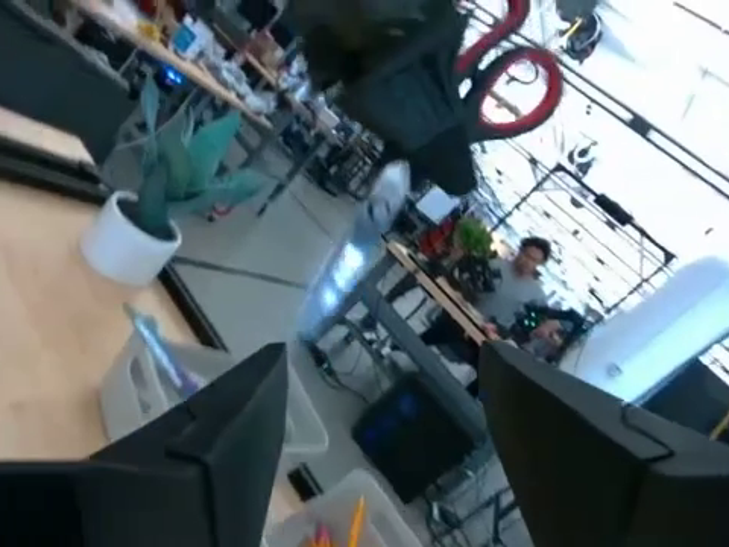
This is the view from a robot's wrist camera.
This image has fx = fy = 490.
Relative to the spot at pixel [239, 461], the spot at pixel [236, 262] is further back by 3.08 m.
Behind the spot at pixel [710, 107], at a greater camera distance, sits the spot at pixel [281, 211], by 1.19 m.
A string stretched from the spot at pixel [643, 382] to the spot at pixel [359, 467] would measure 1.94 m.
